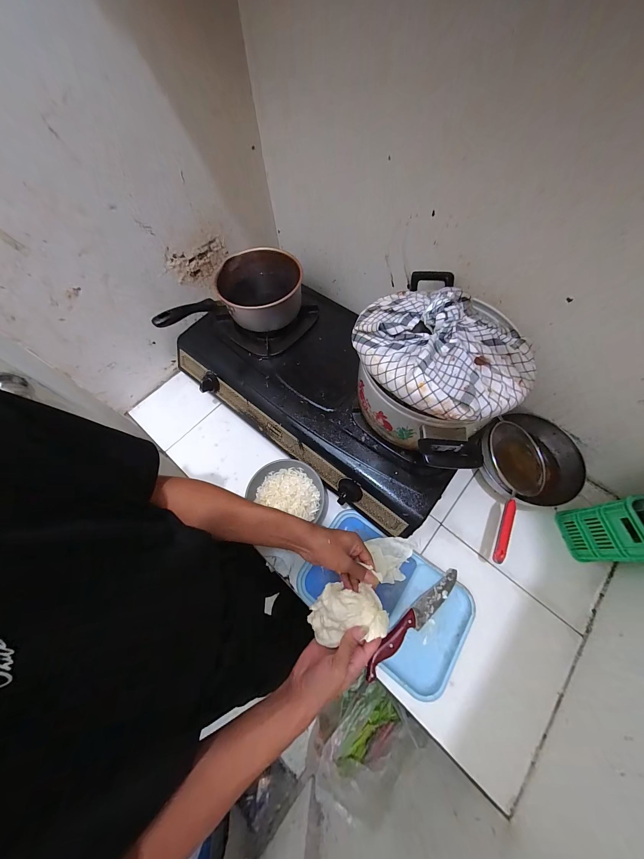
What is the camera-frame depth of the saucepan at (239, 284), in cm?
62.9
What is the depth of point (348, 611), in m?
0.389
